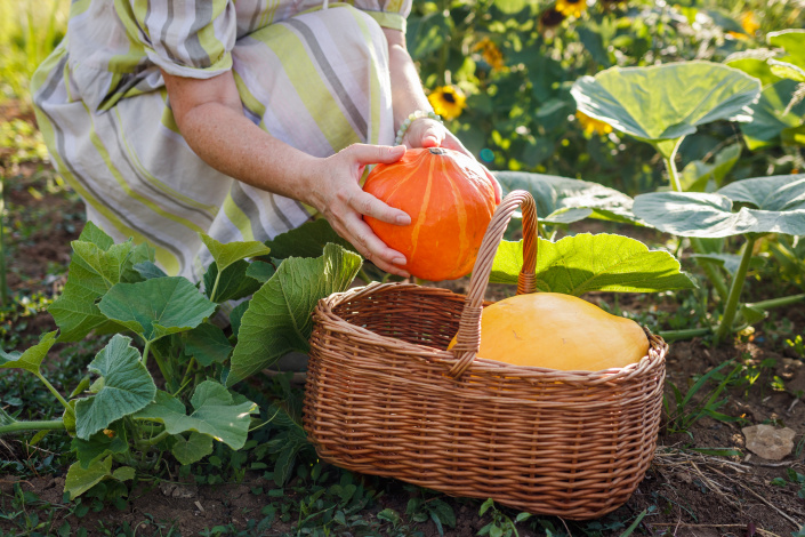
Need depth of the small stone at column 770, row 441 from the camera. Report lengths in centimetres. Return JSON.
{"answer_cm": 136}
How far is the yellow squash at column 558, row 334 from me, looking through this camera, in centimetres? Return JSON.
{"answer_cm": 121}
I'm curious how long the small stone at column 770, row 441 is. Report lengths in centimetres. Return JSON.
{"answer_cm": 6}
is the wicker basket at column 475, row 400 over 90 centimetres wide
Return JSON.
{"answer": false}
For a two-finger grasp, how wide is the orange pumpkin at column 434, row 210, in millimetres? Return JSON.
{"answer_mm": 160}
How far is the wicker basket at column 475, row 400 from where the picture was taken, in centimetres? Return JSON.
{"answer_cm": 114}
